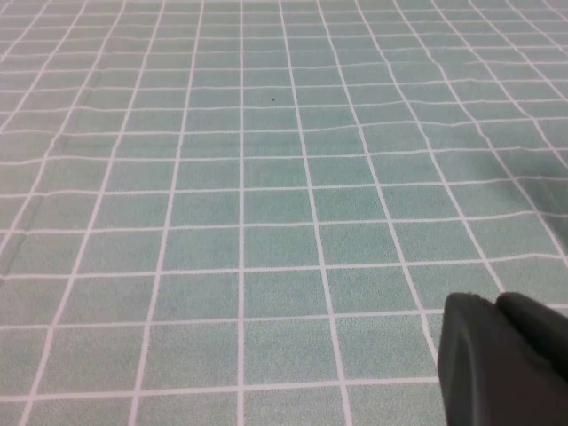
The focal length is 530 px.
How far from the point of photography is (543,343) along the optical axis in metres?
0.090

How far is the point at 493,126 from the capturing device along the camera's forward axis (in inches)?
16.36

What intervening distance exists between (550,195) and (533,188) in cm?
1.1

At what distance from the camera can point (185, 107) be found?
446 millimetres

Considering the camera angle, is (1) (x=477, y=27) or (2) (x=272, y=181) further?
(1) (x=477, y=27)

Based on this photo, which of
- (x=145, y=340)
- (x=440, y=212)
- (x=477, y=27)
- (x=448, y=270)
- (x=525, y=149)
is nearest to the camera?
(x=145, y=340)

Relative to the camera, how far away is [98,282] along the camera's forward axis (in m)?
0.297

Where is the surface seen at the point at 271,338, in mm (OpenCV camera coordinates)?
(-5, 59, 266)

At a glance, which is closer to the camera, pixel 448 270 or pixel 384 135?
pixel 448 270

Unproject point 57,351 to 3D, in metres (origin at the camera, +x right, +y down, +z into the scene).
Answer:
(-0.109, 0.064, 0.263)

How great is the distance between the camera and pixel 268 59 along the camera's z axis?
0.516 meters

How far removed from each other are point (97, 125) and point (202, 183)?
0.121 m

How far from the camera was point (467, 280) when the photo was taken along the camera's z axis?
0.293 metres

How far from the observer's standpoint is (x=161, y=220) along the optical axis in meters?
0.336

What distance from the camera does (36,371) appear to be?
255mm

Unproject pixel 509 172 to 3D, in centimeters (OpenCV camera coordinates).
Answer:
(15.6, -3.3, 36.9)

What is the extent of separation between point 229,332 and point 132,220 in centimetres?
11.0

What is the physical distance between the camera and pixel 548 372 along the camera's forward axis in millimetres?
82

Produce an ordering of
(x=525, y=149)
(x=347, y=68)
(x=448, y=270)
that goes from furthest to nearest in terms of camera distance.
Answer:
1. (x=347, y=68)
2. (x=525, y=149)
3. (x=448, y=270)

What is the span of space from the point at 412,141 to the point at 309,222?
0.398 ft

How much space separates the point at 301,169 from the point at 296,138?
0.042m

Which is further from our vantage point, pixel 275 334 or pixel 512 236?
pixel 512 236

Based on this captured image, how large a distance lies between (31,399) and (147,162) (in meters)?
0.188
